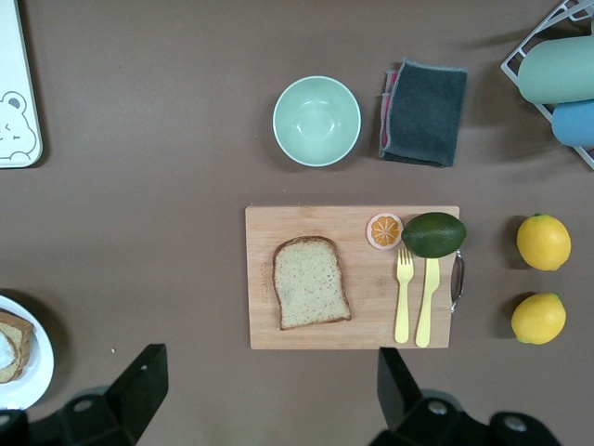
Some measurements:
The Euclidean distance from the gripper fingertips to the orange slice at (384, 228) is 41.4 centimetres.
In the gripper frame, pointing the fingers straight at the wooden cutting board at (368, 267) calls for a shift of 12.3 centimetres right and 5.4 centimetres down.
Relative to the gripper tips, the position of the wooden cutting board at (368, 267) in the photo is higher.
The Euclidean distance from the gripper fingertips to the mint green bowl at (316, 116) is 42.3 centimetres.
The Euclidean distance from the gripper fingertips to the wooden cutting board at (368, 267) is 41.9 centimetres.
